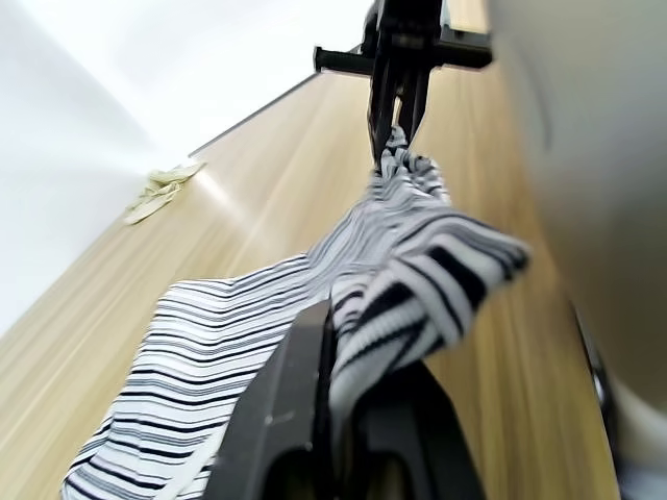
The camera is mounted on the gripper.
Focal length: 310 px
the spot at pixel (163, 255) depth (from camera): 49.0 cm.
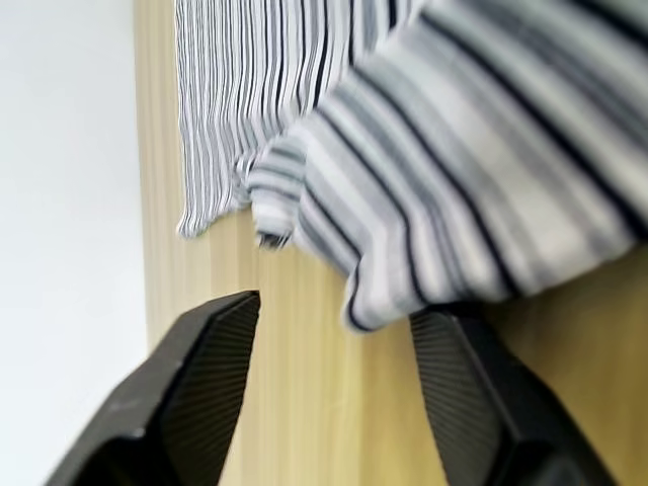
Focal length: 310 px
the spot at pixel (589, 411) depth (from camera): 8.1 cm.
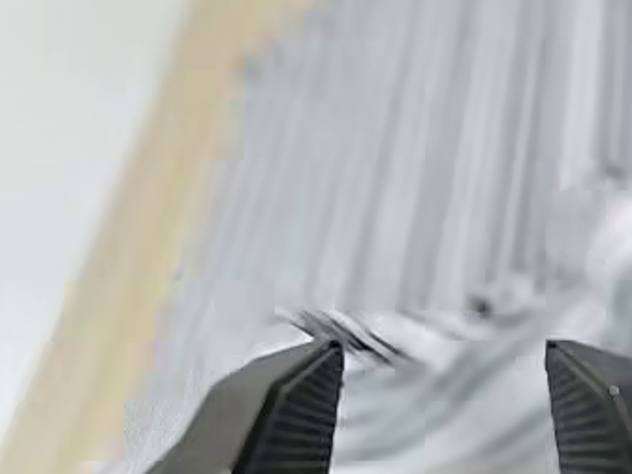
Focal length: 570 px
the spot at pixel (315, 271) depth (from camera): 27.5 cm.
